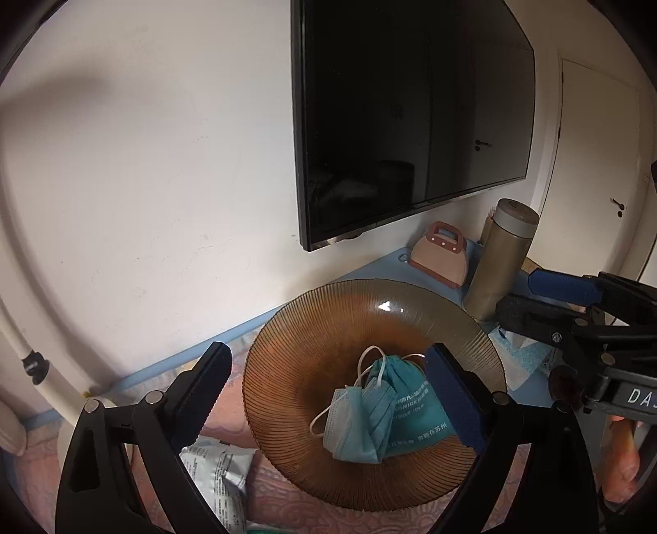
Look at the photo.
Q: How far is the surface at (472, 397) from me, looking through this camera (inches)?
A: Roughly 3 in.
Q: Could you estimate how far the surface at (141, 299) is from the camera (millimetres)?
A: The depth is 252 mm.
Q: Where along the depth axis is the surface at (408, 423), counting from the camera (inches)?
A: Looks like 9 in.
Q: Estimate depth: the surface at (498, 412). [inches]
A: Approximately 2 in.
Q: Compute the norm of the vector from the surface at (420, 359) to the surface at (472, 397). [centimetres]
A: It's about 25 cm.
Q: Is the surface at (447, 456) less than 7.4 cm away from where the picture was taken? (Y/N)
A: N.
